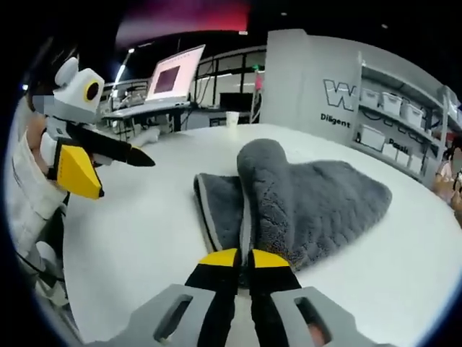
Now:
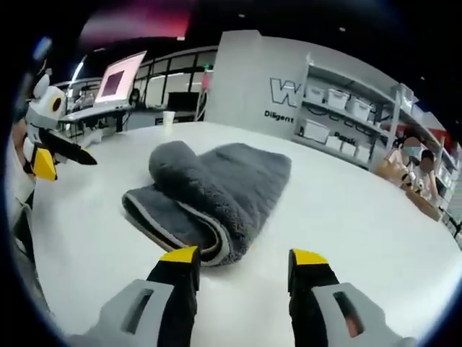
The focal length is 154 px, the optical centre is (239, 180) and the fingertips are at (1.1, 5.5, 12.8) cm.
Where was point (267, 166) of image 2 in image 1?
[361, 194]
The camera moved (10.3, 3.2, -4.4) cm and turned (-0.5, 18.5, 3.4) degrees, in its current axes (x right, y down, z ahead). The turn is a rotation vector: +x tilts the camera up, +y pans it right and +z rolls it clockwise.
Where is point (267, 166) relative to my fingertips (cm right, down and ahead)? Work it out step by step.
Match in image 1: (361, 194)
Lens distortion: too large to triangulate
Depth ≈ 33.4 cm
Right of the camera = (x − centre x) × depth ÷ focal length = (267 − 239) × 33.4 ÷ 154 = 6.1 cm
Down from the camera = (y − centre y) × depth ÷ focal length = (166 − 180) × 33.4 ÷ 154 = -3.0 cm
From the fingertips = (right, down, depth) − fingertips = (6.1, -3.0, 33.4) − (1.1, 5.5, 12.8) = (5.0, -8.5, 20.6) cm
Between the fingers? no
